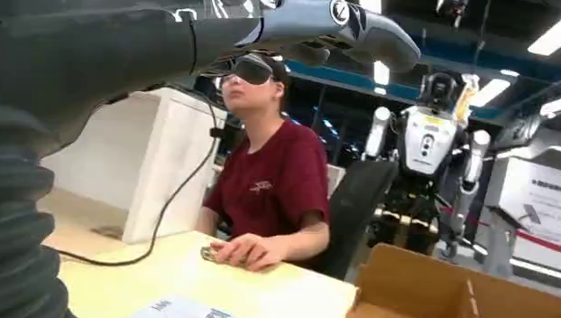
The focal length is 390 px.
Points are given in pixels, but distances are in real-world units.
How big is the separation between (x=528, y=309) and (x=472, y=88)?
1.977 metres

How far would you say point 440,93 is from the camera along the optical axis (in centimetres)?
210.0

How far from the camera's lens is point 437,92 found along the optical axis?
211.0 cm

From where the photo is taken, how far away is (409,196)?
6.983 ft

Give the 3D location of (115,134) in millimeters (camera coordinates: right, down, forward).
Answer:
(-320, -49, 791)

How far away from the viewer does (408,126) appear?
2065 millimetres

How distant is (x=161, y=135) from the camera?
57.2 cm

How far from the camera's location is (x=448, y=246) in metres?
2.193

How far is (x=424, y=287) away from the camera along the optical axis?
1.114 ft

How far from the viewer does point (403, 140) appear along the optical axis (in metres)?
2.068

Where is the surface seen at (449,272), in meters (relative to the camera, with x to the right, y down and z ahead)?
(0.152, 0.102, 0.334)

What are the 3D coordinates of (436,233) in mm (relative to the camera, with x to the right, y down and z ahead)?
(896, 427, 2140)

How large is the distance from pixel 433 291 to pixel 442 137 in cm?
183.1

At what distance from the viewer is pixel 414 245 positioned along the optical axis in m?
2.150
